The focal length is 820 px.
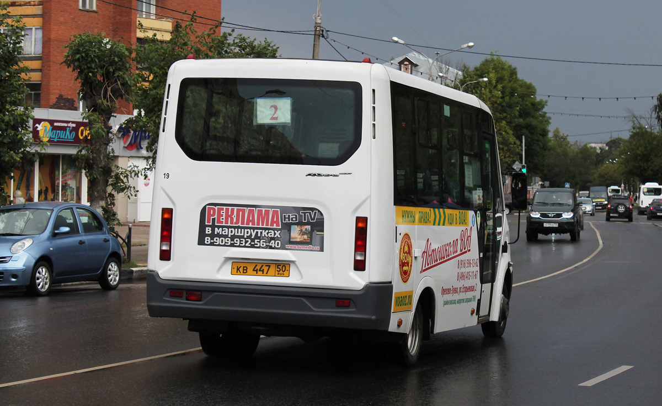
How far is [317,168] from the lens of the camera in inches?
271

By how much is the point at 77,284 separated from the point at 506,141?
58.9 metres

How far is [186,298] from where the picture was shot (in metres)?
7.07

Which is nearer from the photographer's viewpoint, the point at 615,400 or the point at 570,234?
the point at 615,400

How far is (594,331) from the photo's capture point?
1066 centimetres

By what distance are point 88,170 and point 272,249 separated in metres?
14.3

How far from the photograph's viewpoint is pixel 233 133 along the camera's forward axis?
717cm

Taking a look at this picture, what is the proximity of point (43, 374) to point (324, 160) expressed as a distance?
309 centimetres

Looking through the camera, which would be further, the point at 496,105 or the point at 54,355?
the point at 496,105

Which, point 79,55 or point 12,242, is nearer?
point 12,242

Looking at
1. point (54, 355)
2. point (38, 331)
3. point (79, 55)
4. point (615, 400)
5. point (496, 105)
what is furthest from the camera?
point (496, 105)

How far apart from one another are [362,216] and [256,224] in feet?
2.98

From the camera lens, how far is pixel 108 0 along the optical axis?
135 ft

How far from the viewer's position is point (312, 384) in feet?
22.7

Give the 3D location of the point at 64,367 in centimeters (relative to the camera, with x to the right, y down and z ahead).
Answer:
(-245, 150, 757)

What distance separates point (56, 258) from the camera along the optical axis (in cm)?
1421

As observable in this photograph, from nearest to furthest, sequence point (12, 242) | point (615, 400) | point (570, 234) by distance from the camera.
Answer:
point (615, 400)
point (12, 242)
point (570, 234)

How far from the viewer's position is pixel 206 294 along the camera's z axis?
7016 mm

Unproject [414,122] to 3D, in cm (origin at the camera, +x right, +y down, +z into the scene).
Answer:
(77, -73, 756)

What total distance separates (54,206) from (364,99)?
31.1ft

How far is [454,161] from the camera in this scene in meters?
8.46

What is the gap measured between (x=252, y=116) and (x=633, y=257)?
66.9 ft

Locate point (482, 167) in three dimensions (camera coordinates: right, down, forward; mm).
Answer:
(1730, -410, 9414)
